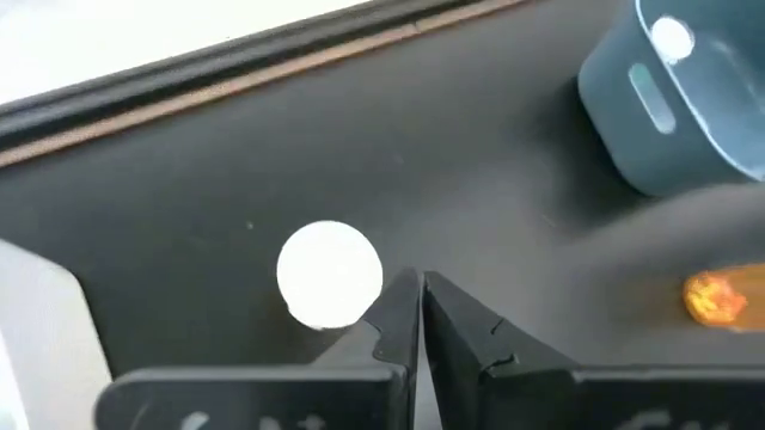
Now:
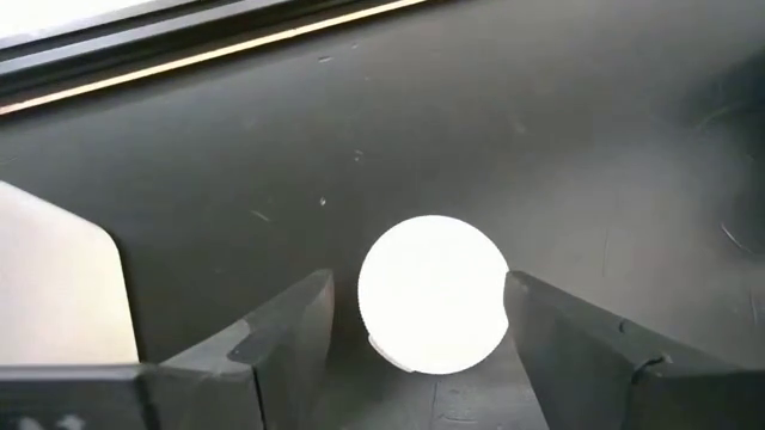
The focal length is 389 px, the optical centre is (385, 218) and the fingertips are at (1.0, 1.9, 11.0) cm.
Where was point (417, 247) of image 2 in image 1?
[317, 247]
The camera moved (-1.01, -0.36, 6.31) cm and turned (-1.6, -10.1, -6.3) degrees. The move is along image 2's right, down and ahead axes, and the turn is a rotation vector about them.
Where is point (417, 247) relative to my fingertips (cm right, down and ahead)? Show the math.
Match in image 1: (317, 247)
Lens distortion: small
With the camera's turn undone = (317, 247) rotated by (1.6, 10.1, 6.3) degrees = (384, 232)
Parallax in x = 384 − 417 = -33 px
Pixels from centre = 384 − 385 = -1 px
Depth = (focal length × move right − pixels from centre × move ahead) / parallax = (389 × (-1.01) − (-1) × 6.31) / (-33) = (-392.89 − (-6.31)) / (-33) = -386.58 / (-33) = 11.7 cm
Right of the camera = (x − centre x) × depth / focal length = (417 − 385) × 11.7 / 389 = 1.0 cm
Down from the camera = (y − centre y) × depth / focal length = (247 − 218) × 11.7 / 389 = 0.9 cm
From the fingertips = (right, down, depth) − fingertips = (1.0, 0.9, 11.7) − (1.0, 1.9, 11.0) = (0.0, -1.0, 0.7) cm
Is that point where the fingertips would close? maybe
